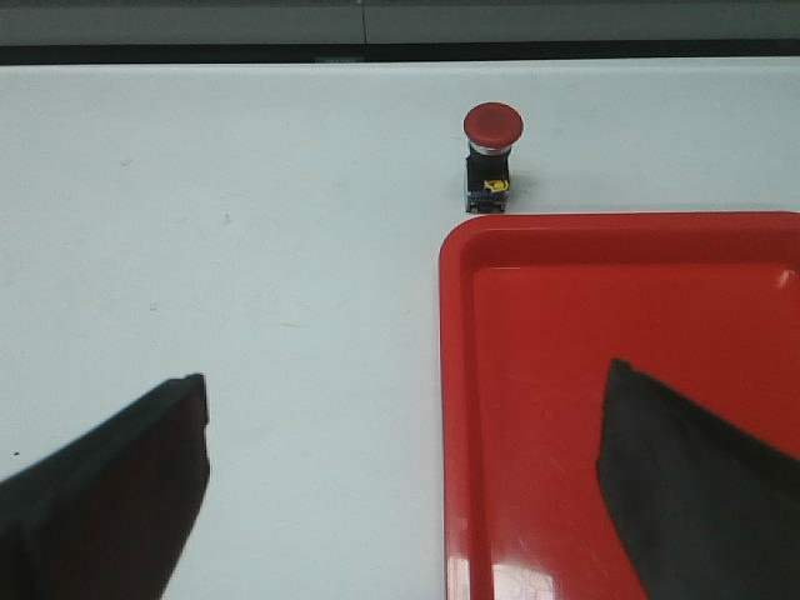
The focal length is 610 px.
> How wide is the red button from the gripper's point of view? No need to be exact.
Best guess: 37mm.
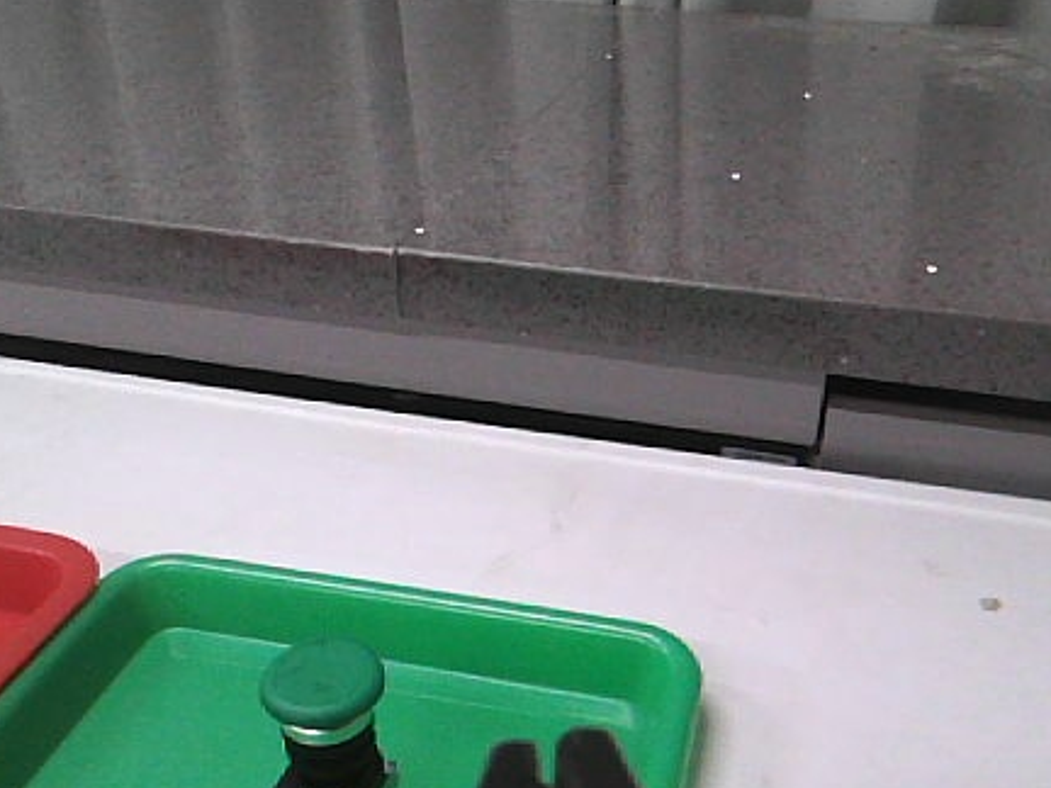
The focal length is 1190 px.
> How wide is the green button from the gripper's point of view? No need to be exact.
Best guess: 38mm.
